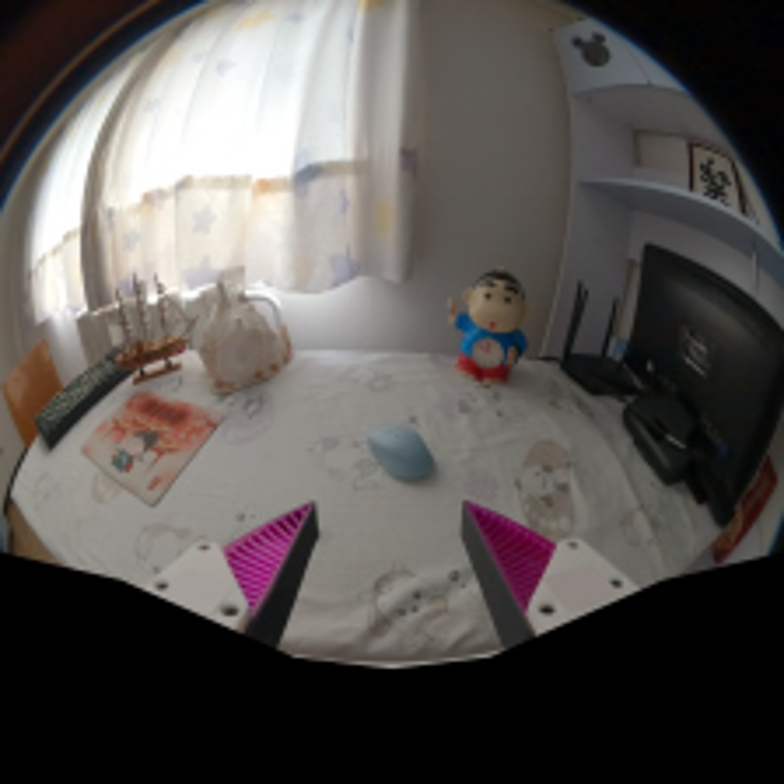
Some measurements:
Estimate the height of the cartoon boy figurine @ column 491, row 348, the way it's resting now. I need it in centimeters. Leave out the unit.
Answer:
20
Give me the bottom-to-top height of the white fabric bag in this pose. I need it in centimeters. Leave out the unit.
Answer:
14
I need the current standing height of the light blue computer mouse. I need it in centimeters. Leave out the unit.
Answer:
4
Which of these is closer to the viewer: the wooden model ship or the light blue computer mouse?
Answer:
light blue computer mouse
